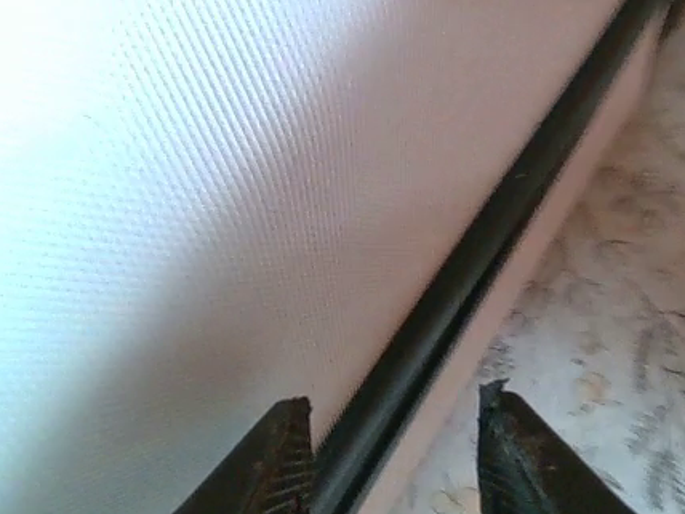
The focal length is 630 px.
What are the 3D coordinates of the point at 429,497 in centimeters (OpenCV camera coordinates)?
(3.3, 9.1, 24.1)

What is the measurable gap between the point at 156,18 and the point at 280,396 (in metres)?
0.071

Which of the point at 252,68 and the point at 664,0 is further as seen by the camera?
the point at 664,0

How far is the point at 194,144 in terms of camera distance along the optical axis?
0.272ft

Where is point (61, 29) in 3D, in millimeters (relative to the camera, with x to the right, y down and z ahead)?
(-32, -26, 71)

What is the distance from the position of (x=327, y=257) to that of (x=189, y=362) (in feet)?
0.093

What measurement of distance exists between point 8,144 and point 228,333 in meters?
0.043

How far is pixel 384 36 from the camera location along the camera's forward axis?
0.094 m

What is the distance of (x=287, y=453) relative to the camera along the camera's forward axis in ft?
0.255

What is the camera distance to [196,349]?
0.319ft

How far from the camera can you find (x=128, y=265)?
0.084 metres

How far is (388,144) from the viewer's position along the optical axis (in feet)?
0.349

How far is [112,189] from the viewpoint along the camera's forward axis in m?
0.079

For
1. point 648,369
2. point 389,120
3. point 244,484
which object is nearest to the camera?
point 244,484

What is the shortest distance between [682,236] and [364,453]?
181 mm

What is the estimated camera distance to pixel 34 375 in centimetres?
8.2

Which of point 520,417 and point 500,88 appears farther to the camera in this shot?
point 500,88
